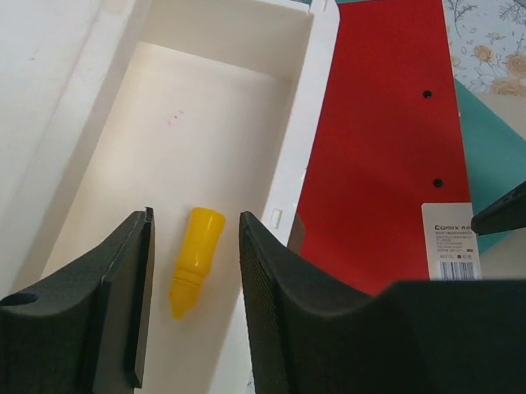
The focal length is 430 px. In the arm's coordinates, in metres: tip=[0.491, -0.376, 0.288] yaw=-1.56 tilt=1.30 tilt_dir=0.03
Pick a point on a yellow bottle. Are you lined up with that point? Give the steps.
Yellow bottle: pixel (206, 222)
Where the gripper would land, going straight down: (206, 268)
Gap right in the image ≈ 0.000 m
Gap up in the image ≈ 0.025 m
Image right, in the arm's axes = (cos(yaw), sin(yaw)) = (cos(-1.56), sin(-1.56)) = (0.011, -1.000)
Image up, in the arm's axes = (-sin(yaw), cos(yaw)) = (1.000, 0.011)
Move = gap right · image right + gap up · image up = 0.000 · (0.011, -1.000) + 0.025 · (1.000, 0.011) = (0.025, 0.000) m
Target = tip + move = (0.491, -0.376) + (0.025, 0.000) = (0.516, -0.376) m
Length of the move = √(0.025² + 0.000²) = 0.025 m
Lined up (within 0.02 m)? 0.025 ≥ 0.02, so no
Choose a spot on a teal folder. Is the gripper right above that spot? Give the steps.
Teal folder: pixel (503, 161)
Where the gripper would land, going straight down: (206, 268)
Gap right in the image ≈ 0.268 m
Gap up in the image ≈ 0.117 m
Image right, in the arm's axes = (cos(yaw), sin(yaw)) = (cos(-1.56), sin(-1.56)) = (0.011, -1.000)
Image up, in the arm's axes = (-sin(yaw), cos(yaw)) = (1.000, 0.011)
Move = gap right · image right + gap up · image up = 0.268 · (0.011, -1.000) + 0.117 · (1.000, 0.011) = (0.120, -0.267) m
Target = tip + move = (0.491, -0.376) + (0.120, -0.267) = (0.611, -0.643) m
Length of the move = √(0.120² + (-0.267)²) = 0.293 m
Lined up (within 0.02 m)? 0.293 ≥ 0.02, so no
